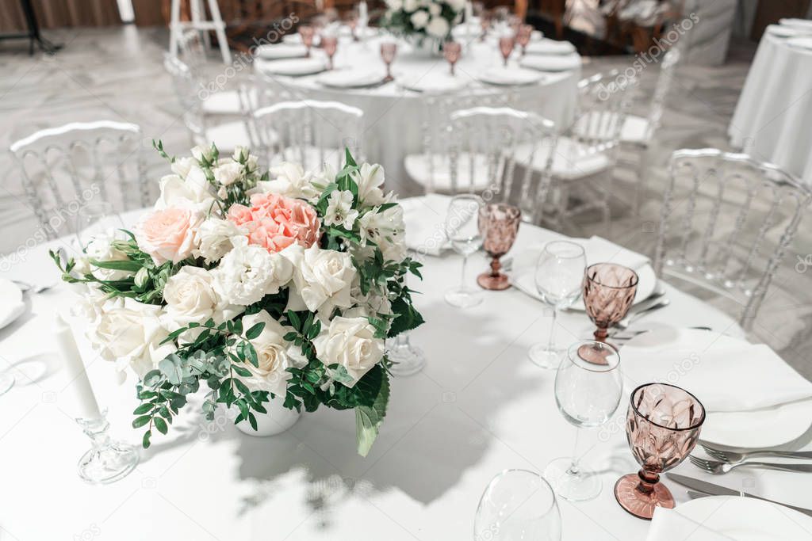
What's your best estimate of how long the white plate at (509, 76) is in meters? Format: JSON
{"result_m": 0.26}
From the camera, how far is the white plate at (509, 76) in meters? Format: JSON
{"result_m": 3.28}
